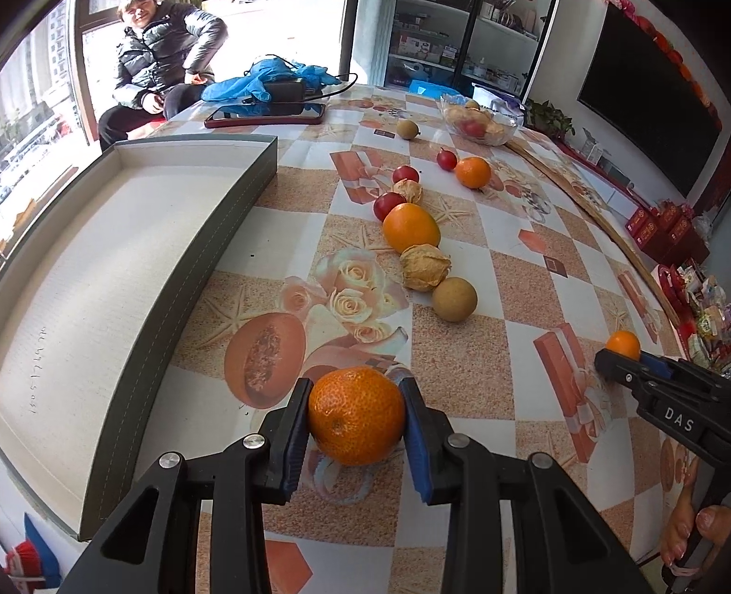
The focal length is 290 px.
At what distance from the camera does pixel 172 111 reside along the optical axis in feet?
2.500

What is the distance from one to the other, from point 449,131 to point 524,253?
257mm

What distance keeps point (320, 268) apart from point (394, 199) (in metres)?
0.072

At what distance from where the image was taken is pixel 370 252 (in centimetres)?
18.5

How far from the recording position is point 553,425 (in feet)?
0.432

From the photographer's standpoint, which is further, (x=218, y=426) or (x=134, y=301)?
(x=134, y=301)

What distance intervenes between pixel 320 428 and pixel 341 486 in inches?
1.44

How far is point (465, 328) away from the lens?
0.532 feet

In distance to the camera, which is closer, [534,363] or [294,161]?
[534,363]

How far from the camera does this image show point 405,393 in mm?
103

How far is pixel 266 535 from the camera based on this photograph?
0.084m

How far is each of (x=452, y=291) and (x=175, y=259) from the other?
170mm

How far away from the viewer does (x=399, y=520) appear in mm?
97

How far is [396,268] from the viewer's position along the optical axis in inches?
7.17

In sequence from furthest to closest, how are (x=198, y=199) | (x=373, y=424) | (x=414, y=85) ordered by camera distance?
(x=414, y=85)
(x=198, y=199)
(x=373, y=424)

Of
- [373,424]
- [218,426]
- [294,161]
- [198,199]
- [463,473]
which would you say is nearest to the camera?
[463,473]

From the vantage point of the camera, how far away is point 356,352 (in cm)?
14.3

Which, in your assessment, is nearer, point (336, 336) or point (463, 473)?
point (463, 473)

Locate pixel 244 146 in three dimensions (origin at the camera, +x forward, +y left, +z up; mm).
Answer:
(209, 102, 132)

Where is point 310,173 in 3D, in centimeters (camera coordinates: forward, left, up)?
(23.4, 4.8, 10.9)

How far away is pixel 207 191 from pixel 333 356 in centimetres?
17.3

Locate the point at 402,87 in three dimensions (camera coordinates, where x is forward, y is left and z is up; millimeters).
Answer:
(1423, -238, 1288)

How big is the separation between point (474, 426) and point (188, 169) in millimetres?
308
